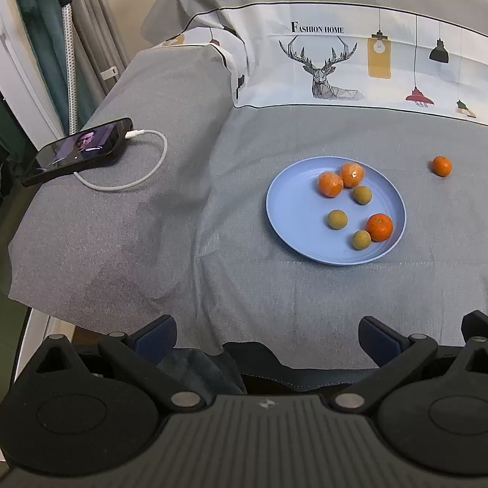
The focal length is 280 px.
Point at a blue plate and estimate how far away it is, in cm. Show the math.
Position in the image: (297, 209)
Endpoints: (266, 194), (405, 227)
Size in the image = √((405 − 266)² + (227 − 194)²) = 143 px
Actual size ≈ 19.9 cm
Distance = focal length × actual size / size in the image = 280 × 19.9 / 143 = 39.0 cm
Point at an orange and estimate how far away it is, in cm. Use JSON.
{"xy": [378, 226], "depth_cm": 34.7}
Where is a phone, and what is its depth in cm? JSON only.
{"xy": [97, 146], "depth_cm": 25.4}
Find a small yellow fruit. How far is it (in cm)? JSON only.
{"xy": [336, 217], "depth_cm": 36.5}
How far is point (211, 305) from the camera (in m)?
0.321
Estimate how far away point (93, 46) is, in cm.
55.3
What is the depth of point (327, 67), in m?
0.573
